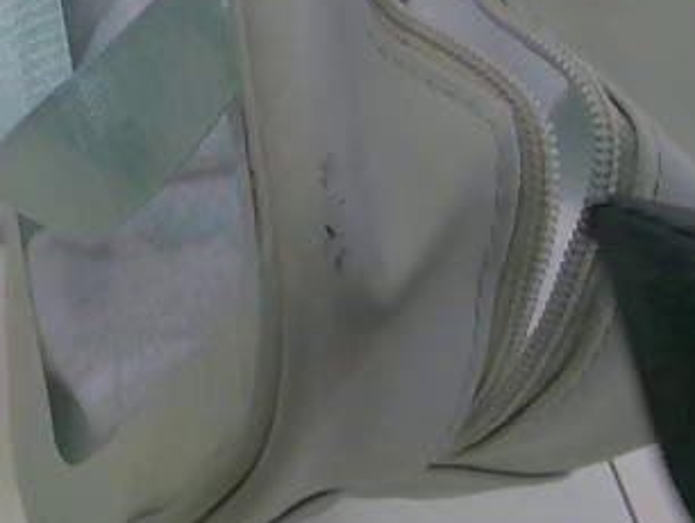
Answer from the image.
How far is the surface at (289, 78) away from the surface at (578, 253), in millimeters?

39 mm.

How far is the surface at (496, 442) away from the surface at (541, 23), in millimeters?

55 mm.

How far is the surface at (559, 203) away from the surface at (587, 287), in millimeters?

11 mm.

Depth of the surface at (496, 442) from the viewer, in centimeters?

12.5 cm.

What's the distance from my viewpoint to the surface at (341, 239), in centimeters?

9.8 cm.

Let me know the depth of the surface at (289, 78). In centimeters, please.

9.4 cm.

